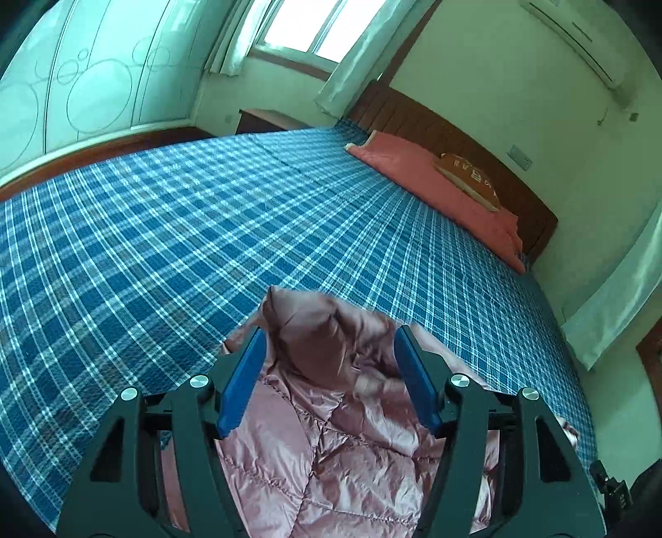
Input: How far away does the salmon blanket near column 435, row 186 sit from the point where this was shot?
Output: 98.1 cm.
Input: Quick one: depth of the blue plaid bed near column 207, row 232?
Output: 30.0 cm.
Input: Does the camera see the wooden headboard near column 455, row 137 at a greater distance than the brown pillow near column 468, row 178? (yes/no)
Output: Yes.
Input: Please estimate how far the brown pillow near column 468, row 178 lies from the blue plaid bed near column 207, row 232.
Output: 108.8 cm.
